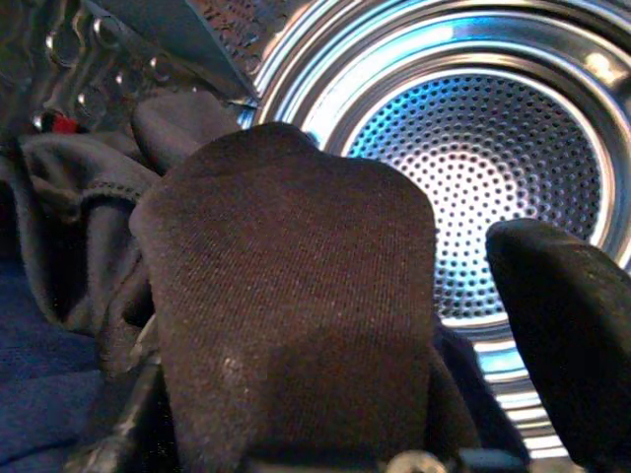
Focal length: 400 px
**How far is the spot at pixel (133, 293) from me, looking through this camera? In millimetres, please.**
Roughly 95 mm.

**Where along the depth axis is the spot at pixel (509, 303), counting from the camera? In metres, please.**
That's 0.089 m.

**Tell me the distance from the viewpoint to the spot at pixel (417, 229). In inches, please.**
It's 3.0 in away.

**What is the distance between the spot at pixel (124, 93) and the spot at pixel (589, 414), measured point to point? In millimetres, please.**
It's about 408 mm.

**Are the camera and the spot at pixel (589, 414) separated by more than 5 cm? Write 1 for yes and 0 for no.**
1

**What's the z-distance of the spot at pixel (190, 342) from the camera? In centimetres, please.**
Somewhere near 6.1 cm.

